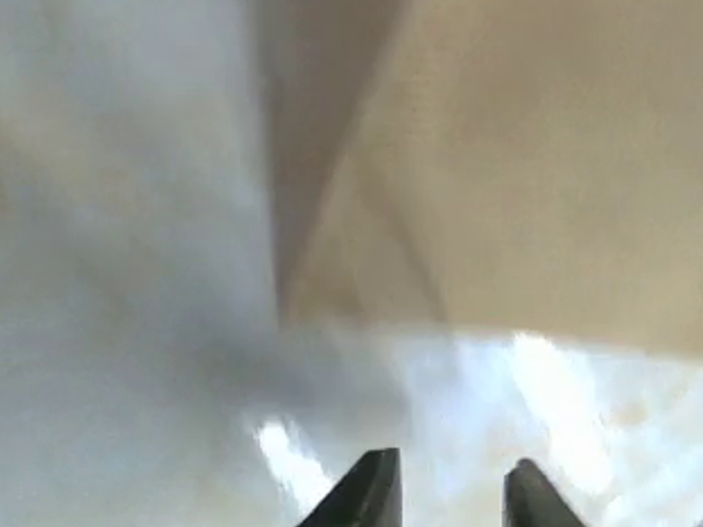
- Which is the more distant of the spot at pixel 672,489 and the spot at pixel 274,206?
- the spot at pixel 672,489
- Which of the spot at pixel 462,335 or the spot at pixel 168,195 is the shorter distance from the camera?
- the spot at pixel 168,195
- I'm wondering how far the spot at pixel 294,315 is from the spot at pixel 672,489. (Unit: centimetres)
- 11.5 cm
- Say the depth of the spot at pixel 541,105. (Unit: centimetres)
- 13.1 cm
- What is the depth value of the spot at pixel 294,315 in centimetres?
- 14.2 cm
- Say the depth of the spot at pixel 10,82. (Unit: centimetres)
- 11.3 cm
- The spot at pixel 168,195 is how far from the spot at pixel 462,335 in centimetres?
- 5.8 cm
